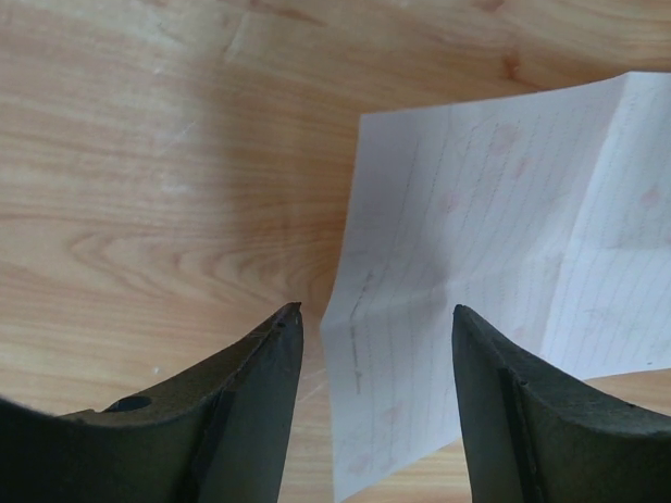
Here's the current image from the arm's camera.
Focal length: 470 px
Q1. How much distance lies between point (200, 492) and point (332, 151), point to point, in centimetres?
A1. Around 10.6 cm.

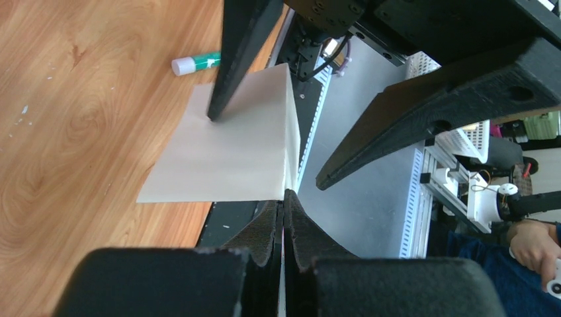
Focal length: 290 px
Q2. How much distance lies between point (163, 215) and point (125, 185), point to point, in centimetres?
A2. Around 5.4 cm.

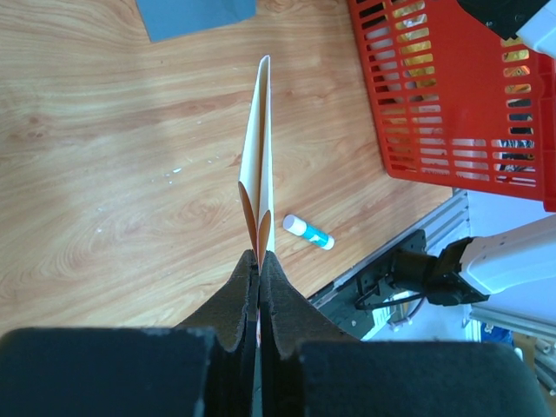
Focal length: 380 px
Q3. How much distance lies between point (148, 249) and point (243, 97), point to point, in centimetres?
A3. Around 19.1 cm.

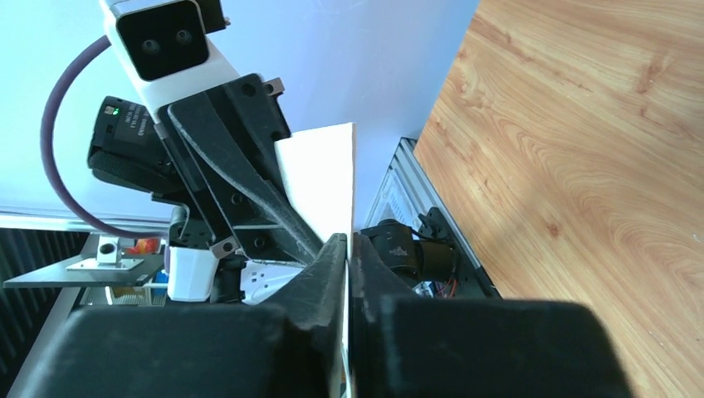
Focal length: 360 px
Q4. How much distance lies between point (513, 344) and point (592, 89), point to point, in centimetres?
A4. Around 42.9 cm.

